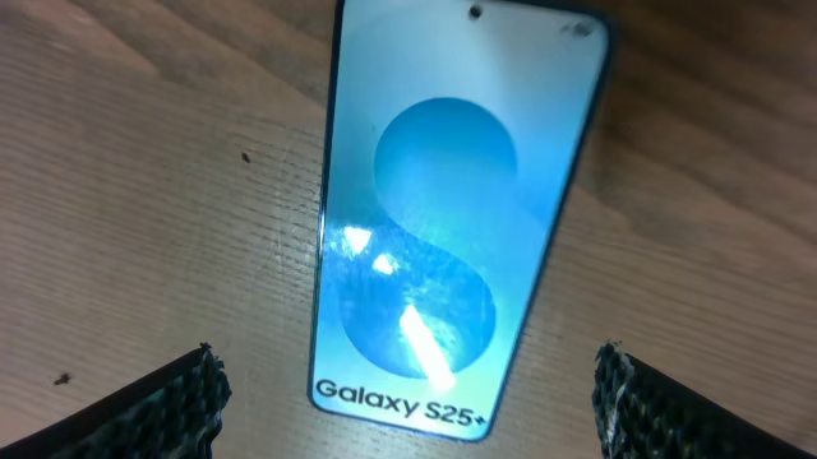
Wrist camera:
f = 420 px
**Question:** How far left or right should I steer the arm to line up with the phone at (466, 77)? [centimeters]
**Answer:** The sideways correction needed to align the end effector with the phone is 1.6 cm to the right.

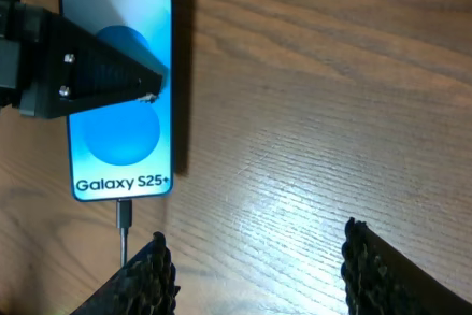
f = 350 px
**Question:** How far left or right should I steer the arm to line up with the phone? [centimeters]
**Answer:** The sideways correction needed to align the end effector with the phone is 9.1 cm to the left.

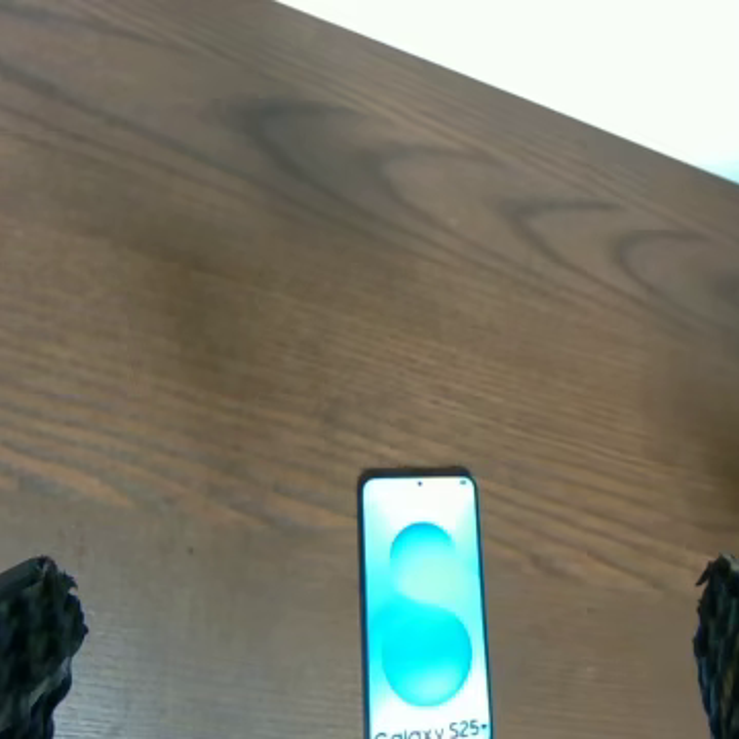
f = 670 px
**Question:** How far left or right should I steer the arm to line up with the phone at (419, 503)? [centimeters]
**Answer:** The sideways correction needed to align the end effector with the phone is 1.4 cm to the right.

